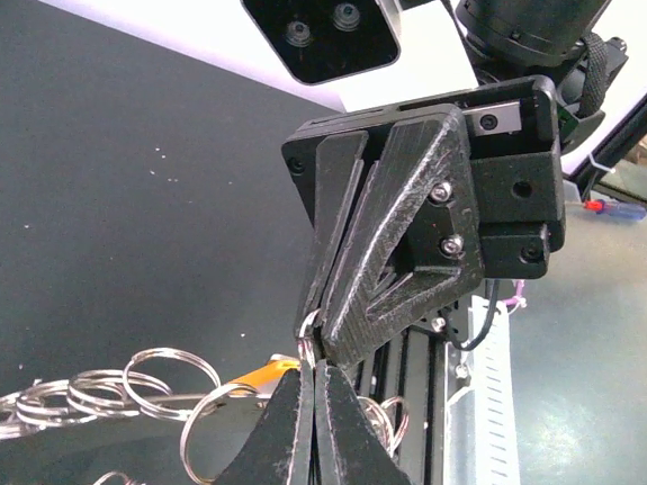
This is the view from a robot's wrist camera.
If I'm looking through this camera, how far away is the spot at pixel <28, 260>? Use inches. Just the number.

14.8

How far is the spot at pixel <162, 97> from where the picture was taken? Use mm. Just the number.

572

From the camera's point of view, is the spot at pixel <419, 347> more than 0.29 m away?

yep

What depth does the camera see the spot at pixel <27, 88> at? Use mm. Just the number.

509

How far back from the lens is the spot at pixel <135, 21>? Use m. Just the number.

0.702

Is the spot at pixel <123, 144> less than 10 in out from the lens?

nope

